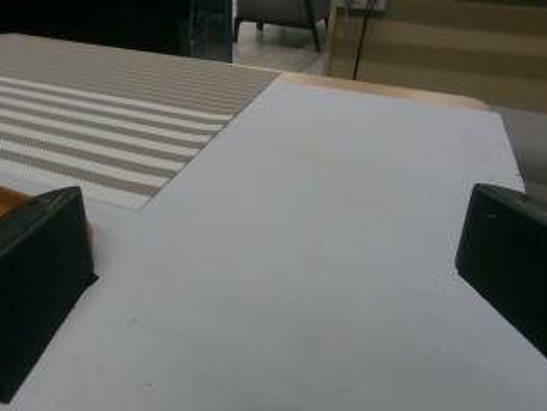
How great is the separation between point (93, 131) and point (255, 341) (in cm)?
23.9

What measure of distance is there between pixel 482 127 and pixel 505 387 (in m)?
0.263

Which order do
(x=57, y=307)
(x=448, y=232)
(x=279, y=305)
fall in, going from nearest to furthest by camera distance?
(x=57, y=307) → (x=279, y=305) → (x=448, y=232)

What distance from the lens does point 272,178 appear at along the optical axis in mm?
259

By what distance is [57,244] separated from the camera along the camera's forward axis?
0.070 metres

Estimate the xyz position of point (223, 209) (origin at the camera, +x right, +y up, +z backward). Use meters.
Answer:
(-0.031, -0.003, -0.227)

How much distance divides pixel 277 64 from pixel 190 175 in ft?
9.492

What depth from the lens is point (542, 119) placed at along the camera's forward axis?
228.5cm

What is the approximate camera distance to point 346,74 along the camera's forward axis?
1473 mm

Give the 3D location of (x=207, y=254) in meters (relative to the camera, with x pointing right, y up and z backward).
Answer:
(-0.035, -0.026, -0.196)

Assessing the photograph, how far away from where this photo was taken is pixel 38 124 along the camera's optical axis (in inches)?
12.14

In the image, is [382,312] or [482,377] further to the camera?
[382,312]

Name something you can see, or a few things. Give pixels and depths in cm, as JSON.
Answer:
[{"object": "white sheet", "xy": [329, 240], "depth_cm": 20.9}, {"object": "placemat", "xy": [57, 103], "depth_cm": 34.6}]

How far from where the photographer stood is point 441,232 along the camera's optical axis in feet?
0.725

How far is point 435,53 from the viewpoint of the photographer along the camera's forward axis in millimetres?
1371

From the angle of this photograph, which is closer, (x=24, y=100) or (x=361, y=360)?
(x=361, y=360)

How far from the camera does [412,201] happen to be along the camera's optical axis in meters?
0.245

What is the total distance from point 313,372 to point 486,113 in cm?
33.3
